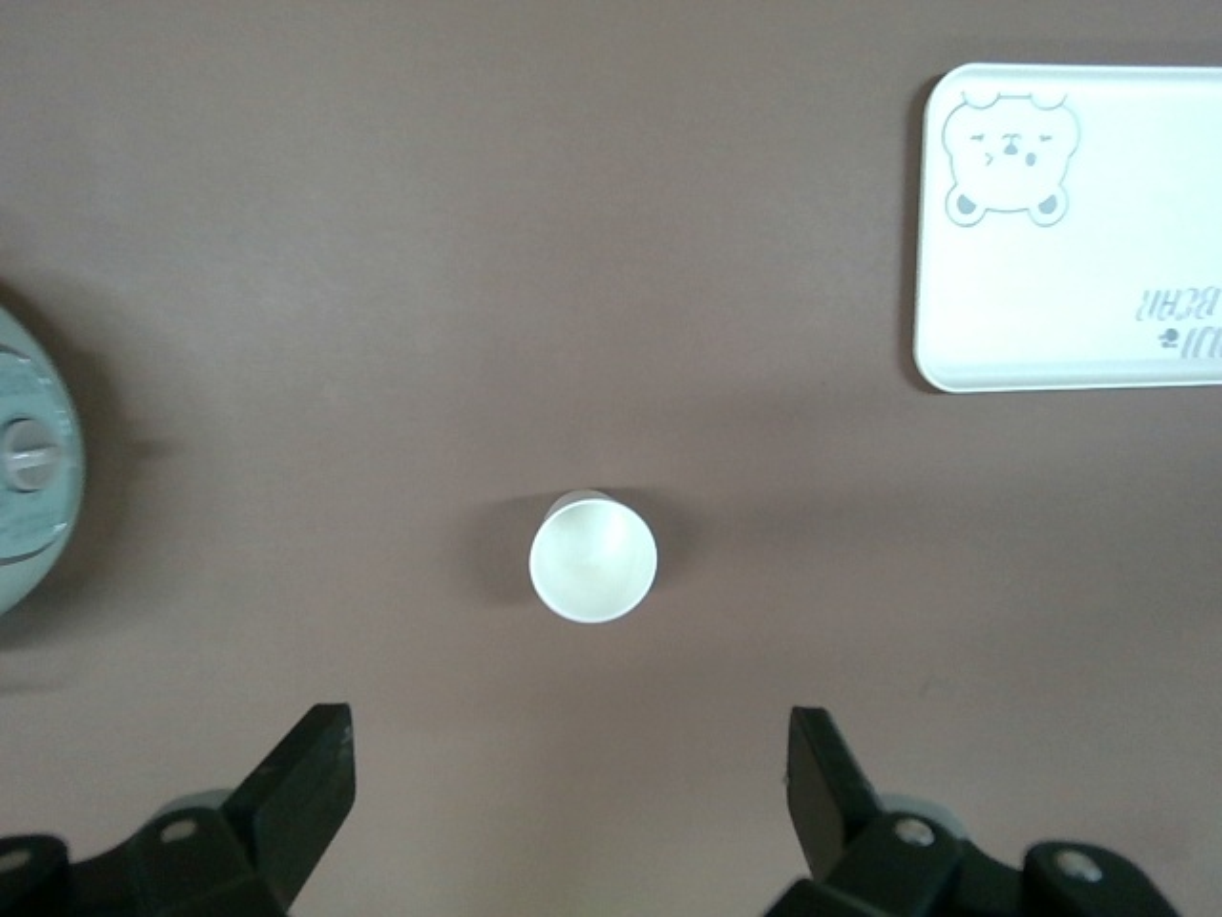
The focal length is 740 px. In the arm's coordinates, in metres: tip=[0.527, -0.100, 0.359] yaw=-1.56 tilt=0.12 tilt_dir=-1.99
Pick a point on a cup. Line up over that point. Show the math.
Cup: pixel (596, 549)
Spot straight below the gripper: (549, 506)
Error right in the picture ≈ 0.028 m
Error up in the picture ≈ -0.026 m
Picture right, in the arm's axes = (cos(yaw), sin(yaw)) = (cos(-1.56), sin(-1.56)) = (0.011, -1.000)
Picture up, in the arm's axes = (-sin(yaw), cos(yaw)) = (1.000, 0.011)
Move = error right × picture right + error up × picture up = 0.028 × (0.011, -1.000) + (-0.026) × (1.000, 0.011) = (-0.026, -0.028) m
Goal = tip + move = (0.527, -0.100) + (-0.026, -0.028) = (0.501, -0.128) m
Length of the move = √((-0.026)² + (-0.028)²) = 0.038 m
Lined up before moving (within 0.02 m)? 0.038 ≥ 0.02, so no
